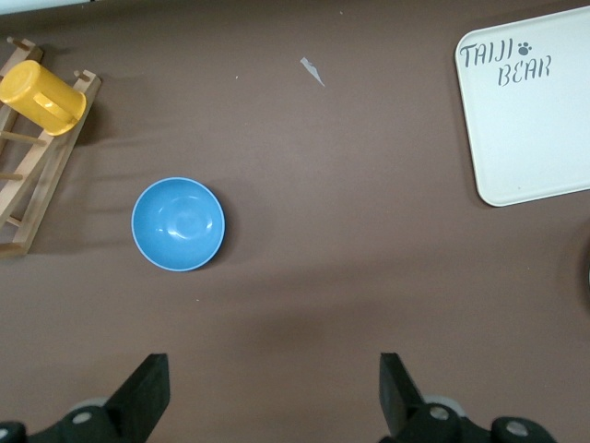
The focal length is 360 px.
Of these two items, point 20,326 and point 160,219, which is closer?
point 160,219

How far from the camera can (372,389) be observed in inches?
22.49

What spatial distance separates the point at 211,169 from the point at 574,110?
560 mm

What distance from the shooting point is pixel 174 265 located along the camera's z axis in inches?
20.69

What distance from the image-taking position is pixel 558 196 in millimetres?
546

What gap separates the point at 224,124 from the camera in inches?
21.69

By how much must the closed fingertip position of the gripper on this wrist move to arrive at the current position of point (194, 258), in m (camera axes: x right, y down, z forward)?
(-0.144, -0.012, 0.372)

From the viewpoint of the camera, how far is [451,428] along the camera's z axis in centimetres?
9.7

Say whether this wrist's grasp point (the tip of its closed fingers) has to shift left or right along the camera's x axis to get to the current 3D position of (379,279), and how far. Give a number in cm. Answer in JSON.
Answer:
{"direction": "right", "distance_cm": 13.8}

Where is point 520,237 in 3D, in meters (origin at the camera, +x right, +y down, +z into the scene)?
(0.346, 0.019, 0.552)

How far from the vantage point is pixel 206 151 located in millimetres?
554

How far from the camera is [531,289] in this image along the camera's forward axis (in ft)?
1.824

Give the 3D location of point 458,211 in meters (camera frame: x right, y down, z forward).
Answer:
(0.249, -0.021, 0.551)

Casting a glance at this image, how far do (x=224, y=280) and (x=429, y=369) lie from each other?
1.169ft

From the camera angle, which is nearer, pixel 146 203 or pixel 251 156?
pixel 146 203

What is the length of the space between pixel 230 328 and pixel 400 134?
0.403m

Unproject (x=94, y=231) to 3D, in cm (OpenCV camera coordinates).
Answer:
(-32.5, 0.9, 56.6)

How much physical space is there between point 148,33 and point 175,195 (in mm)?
254

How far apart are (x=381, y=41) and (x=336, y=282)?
376mm

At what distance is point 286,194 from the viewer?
1.822 ft

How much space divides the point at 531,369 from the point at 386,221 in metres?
0.332

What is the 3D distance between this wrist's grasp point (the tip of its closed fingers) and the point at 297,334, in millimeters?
420

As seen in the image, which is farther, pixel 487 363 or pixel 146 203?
pixel 487 363

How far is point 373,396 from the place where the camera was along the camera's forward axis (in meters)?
0.572

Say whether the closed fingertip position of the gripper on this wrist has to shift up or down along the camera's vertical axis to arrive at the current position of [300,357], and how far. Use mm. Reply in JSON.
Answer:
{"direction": "down", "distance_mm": 149}
